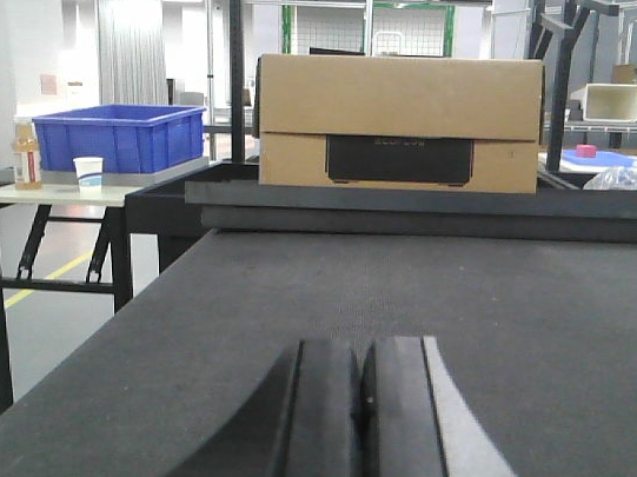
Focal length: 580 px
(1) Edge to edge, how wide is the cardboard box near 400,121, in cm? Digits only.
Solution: 20.9
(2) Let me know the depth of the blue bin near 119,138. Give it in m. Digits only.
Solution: 1.495
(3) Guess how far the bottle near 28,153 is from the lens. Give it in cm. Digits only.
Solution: 142.9
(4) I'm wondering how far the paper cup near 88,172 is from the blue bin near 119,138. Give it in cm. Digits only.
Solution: 12.4
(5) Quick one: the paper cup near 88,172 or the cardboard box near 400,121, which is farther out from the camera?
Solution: paper cup
